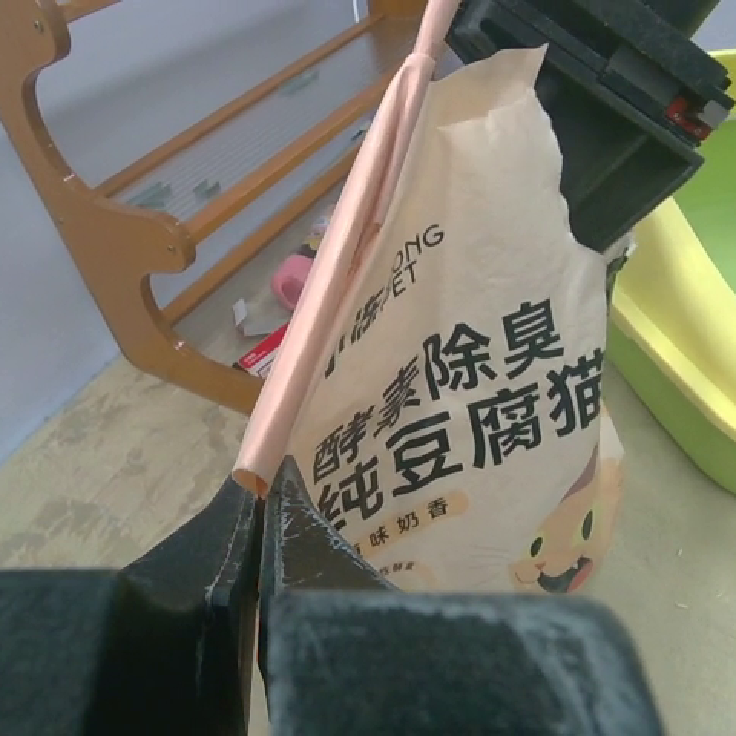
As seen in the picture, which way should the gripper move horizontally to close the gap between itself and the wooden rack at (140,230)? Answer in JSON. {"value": "left"}
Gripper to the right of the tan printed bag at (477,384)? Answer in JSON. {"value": false}
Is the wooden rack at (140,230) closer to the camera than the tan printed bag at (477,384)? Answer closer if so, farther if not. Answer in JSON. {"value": "farther"}
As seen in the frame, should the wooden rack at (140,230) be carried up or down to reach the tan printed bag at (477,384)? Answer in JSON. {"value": "down"}
